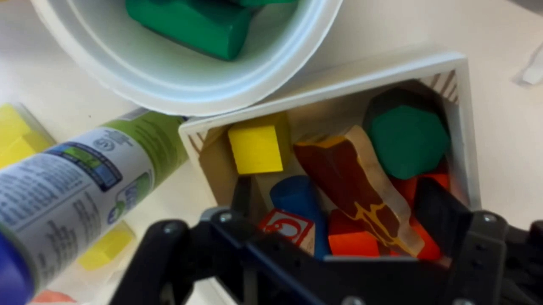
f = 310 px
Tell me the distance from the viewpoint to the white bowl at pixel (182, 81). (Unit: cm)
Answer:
~15.4 cm
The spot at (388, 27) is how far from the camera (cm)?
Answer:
~17.3 cm
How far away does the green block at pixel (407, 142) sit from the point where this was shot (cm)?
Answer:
~15.5 cm
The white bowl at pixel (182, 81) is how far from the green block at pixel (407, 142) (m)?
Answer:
~0.116 m
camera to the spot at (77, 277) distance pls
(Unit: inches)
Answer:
~9.4 in
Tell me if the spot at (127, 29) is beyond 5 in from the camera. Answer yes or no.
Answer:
yes
